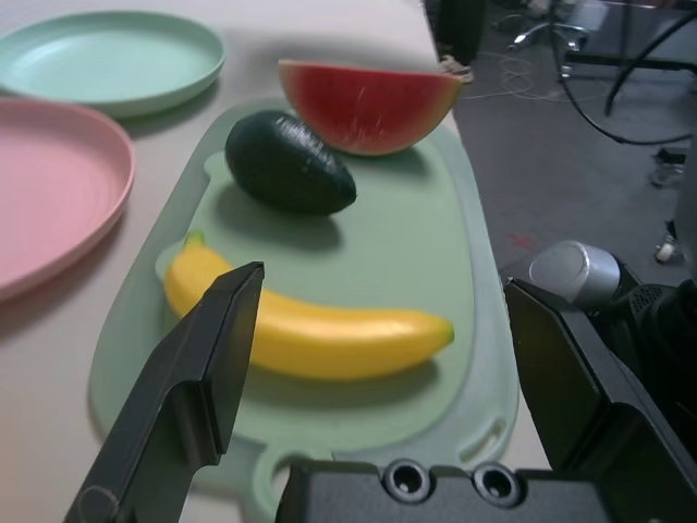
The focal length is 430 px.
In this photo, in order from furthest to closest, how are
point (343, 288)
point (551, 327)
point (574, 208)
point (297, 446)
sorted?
point (574, 208), point (343, 288), point (297, 446), point (551, 327)

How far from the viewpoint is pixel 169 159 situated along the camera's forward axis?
1.057 ft

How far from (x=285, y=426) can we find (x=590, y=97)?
234.4 cm

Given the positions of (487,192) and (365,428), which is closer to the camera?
(365,428)

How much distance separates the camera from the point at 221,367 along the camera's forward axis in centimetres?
8.7

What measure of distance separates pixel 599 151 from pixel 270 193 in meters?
1.857

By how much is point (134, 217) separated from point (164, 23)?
280mm

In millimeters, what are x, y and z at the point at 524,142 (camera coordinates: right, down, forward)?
(728, -505, 1771)

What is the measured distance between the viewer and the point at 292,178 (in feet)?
0.838

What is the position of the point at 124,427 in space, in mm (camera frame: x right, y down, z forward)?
(-36, 26, 69)

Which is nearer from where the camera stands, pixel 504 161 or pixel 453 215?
pixel 453 215

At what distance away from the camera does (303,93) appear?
301 mm

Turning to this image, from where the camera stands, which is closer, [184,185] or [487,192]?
[184,185]

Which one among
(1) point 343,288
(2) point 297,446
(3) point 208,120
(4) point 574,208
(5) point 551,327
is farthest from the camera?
(4) point 574,208

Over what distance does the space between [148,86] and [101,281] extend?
21.5 centimetres

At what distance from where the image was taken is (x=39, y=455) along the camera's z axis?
18.5 cm

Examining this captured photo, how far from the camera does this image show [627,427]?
0.077m

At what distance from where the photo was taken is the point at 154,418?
0.070 m

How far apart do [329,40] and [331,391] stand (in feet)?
1.398

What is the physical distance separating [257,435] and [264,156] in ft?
0.502

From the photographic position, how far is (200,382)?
7.8 cm

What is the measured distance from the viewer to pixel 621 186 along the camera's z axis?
158.1 cm

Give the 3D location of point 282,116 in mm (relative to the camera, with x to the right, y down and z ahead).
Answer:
(-39, -88, 256)
